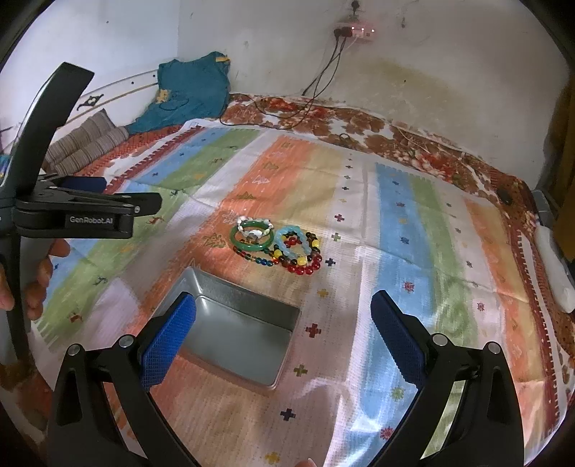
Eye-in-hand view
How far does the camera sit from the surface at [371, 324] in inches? About 10.6 inches.
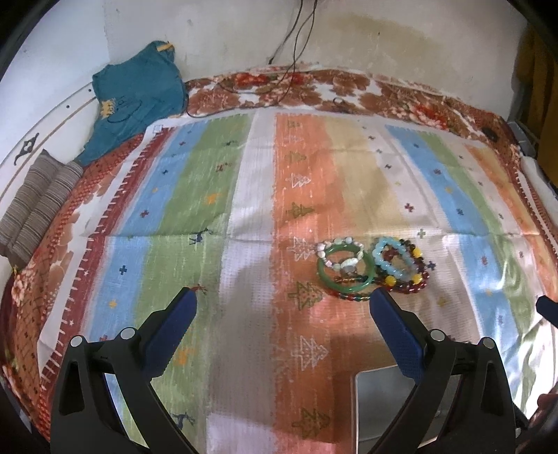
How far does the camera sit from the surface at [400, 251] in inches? About 10.3 inches.
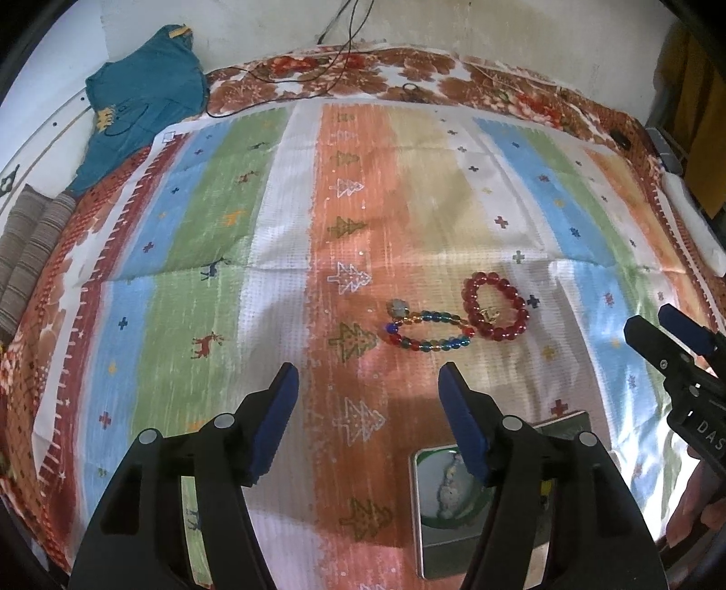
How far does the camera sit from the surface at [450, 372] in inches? About 4.1 inches.
